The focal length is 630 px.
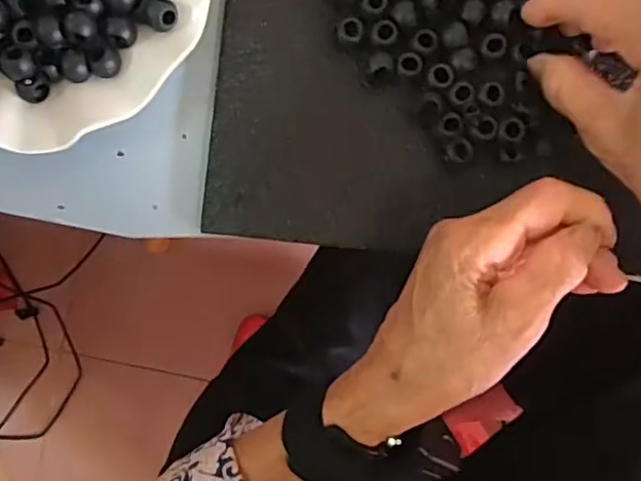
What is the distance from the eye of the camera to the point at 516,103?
0.321 meters

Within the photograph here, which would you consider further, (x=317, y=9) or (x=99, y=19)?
(x=317, y=9)

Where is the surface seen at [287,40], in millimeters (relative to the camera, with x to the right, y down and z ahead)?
(-19, -101, 326)

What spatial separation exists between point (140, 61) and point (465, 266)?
0.604ft

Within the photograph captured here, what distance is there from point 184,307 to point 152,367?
0.123 meters

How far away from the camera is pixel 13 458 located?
922mm

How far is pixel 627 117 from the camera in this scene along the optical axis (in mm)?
265

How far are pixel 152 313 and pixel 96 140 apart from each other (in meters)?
0.814

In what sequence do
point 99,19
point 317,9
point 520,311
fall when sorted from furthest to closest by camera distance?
point 317,9 > point 99,19 > point 520,311

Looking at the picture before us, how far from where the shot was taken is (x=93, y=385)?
3.367 feet

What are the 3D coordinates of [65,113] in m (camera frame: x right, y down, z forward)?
(-0.127, -0.062, 0.303)

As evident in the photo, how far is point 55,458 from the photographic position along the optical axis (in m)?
0.982

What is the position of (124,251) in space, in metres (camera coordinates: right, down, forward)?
(-0.331, 0.020, 1.020)

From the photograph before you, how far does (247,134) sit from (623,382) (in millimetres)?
318

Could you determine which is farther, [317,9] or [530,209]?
[317,9]

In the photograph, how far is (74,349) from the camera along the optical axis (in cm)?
97.3

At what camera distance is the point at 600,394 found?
0.451 meters

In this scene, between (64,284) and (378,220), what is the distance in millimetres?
757

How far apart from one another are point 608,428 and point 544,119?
0.246 meters

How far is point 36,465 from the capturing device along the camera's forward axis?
953 mm

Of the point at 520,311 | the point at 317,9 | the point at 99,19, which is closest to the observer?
the point at 520,311

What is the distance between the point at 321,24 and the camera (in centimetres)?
32.9

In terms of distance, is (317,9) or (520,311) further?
(317,9)
